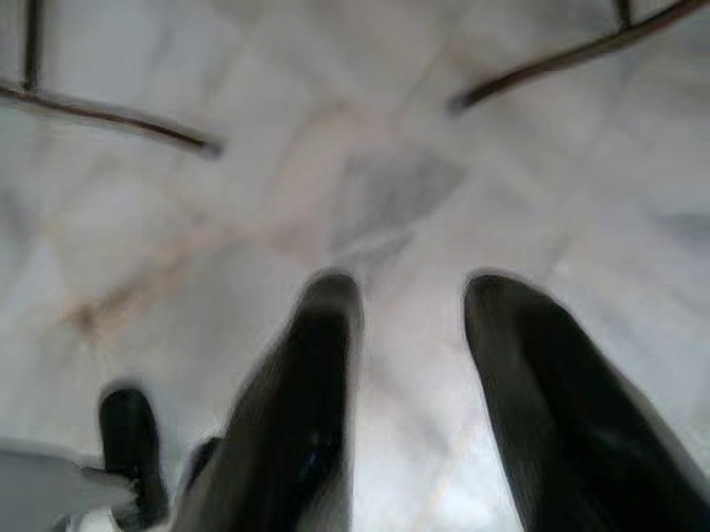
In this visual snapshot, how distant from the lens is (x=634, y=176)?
0.816 m

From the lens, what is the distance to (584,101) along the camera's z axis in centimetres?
82.6

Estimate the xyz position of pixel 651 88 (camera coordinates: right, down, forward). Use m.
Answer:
(0.553, -0.328, 0.836)

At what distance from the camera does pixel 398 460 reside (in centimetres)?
62.6

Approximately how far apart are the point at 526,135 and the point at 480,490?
0.581 meters

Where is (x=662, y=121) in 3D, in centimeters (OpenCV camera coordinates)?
(57.1, -26.4, 83.2)

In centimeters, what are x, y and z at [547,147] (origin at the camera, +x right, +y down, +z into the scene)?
(33.8, -20.3, 79.2)

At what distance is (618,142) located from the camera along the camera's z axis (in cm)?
82.3

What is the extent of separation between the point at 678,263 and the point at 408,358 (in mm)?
538

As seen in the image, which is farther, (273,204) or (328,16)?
(328,16)

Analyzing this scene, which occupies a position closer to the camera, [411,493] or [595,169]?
[411,493]

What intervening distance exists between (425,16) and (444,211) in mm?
407

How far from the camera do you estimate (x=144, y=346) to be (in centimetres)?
65.4

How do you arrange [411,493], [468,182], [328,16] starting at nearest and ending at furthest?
[411,493], [468,182], [328,16]

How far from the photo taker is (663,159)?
82.6 centimetres

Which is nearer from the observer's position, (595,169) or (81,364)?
(81,364)

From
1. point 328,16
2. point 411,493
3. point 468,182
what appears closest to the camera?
point 411,493

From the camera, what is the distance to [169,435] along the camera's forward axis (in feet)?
2.083

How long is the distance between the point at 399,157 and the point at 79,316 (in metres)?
0.550

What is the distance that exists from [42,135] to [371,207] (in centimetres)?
59.0

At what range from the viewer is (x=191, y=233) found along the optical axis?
686 millimetres

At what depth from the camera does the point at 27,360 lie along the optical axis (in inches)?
25.56

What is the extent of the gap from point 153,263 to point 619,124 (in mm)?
853
